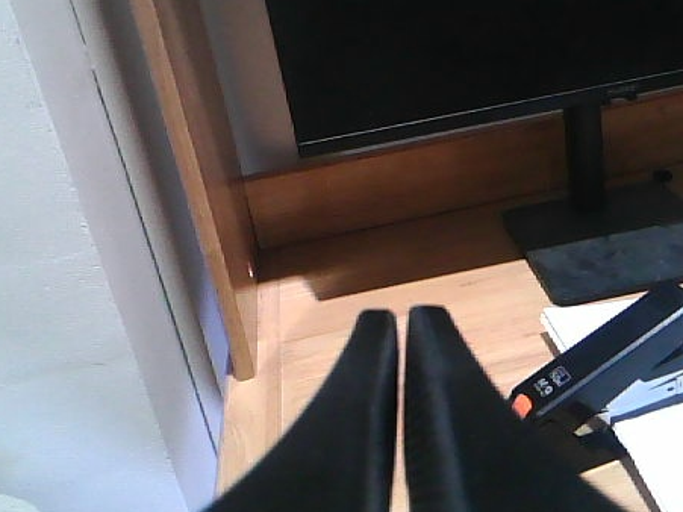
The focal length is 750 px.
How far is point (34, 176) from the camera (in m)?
0.507
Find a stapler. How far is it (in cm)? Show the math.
Location: (624, 370)
Opposite edges: (590, 335), (646, 412)
Size in the image = √((646 − 590)² + (412 − 335)²) = 95 px
Physical size ≈ 6.2 cm
Depth = focal length × physical size ÷ size in the image = 750 × 6.2 ÷ 95 = 48.9 cm
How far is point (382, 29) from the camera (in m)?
0.580
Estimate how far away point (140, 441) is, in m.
0.598
